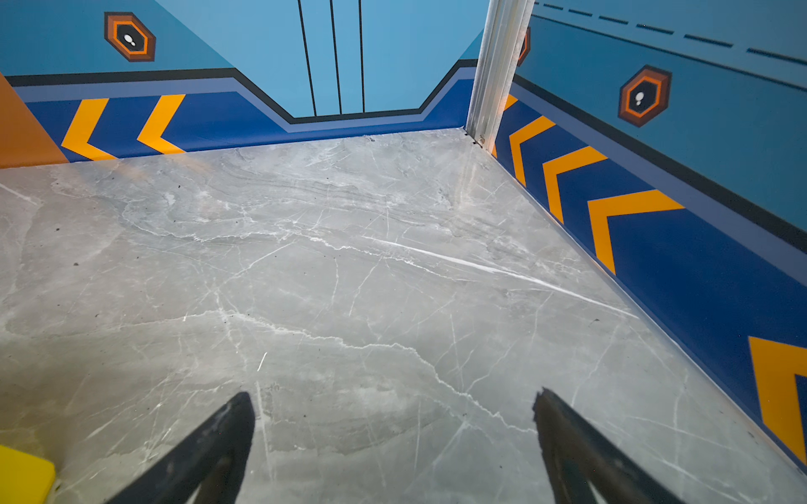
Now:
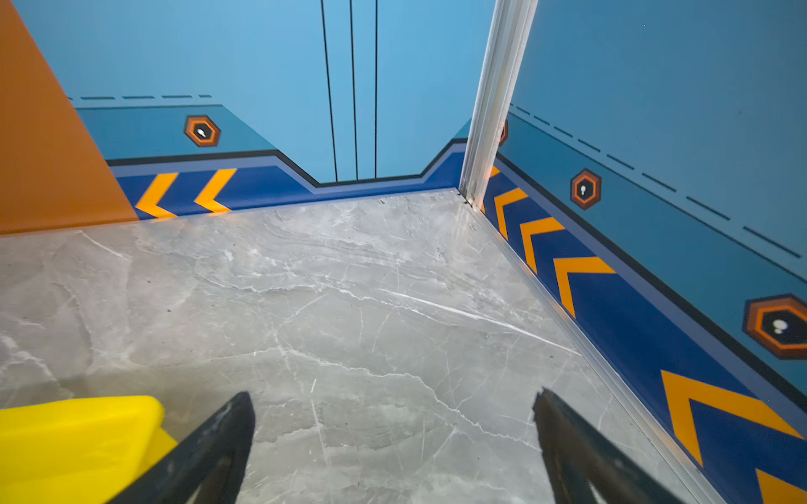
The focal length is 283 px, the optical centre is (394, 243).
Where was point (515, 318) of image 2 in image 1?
[544, 272]
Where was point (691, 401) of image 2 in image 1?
[798, 377]
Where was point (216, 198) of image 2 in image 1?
[163, 135]
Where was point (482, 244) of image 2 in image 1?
[496, 184]
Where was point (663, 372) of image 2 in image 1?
[752, 339]
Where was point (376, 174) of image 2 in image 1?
[364, 107]
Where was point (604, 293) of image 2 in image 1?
[662, 238]
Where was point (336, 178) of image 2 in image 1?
[314, 111]
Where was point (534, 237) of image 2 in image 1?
[561, 177]
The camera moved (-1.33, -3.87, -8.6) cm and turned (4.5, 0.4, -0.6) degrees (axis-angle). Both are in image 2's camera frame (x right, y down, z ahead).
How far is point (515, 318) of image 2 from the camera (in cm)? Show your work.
Same point in image 1: (544, 272)
Lens distortion: small
Corrected for the turn = (544, 272) rotated by (-4.5, -0.4, 0.6) degrees = (543, 296)
Disparity in x = 543 − 515 = 28 px
Pixels from centre = 543 − 394 = 149 px
Depth = (focal length × move right − pixels from centre × move ahead) ÷ disparity = (283 × (-1.33) − 149 × (-8.6)) ÷ 28 = (-376.39 − (-1281.4)) ÷ 28 = 905.01 ÷ 28 = 32.3 cm
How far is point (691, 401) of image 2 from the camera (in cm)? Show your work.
Same point in image 1: (798, 377)
Lens distortion: small, but non-square pixels can throw off triangulation
Estimated depth ≈ 27.2 cm
